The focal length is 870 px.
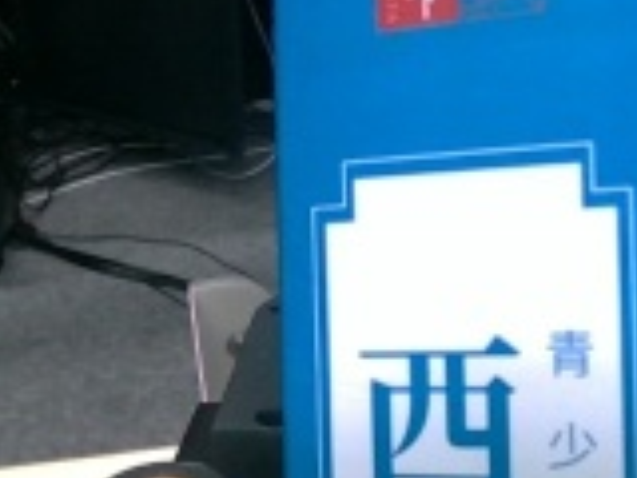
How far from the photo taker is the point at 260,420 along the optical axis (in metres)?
0.082

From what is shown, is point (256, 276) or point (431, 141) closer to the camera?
point (431, 141)

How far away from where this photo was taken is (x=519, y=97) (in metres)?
0.068

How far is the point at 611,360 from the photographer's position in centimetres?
6.5

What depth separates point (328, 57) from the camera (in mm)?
73

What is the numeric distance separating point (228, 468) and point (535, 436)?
0.097ft

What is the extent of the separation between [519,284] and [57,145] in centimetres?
205.3

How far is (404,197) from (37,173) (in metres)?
1.951

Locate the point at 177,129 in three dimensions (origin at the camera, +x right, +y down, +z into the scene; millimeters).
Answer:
(-299, -232, 1919)

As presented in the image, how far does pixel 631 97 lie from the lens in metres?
0.065

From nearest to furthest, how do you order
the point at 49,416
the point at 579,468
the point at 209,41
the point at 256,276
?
the point at 579,468 → the point at 49,416 → the point at 256,276 → the point at 209,41

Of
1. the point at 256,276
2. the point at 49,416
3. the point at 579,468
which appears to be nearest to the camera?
the point at 579,468

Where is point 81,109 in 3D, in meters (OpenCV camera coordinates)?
(-0.522, -0.284, 2.006)

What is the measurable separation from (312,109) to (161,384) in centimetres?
134.8

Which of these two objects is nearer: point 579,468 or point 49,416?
point 579,468

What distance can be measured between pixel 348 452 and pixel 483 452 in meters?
0.011

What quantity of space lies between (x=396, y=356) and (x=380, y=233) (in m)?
0.010

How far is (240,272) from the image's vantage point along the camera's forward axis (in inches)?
64.30

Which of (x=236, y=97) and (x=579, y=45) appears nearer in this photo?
(x=579, y=45)

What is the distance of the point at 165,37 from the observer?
182.1cm

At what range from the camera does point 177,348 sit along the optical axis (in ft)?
4.769

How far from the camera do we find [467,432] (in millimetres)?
68

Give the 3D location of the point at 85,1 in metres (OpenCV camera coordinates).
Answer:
(-0.472, -0.482, 1.863)
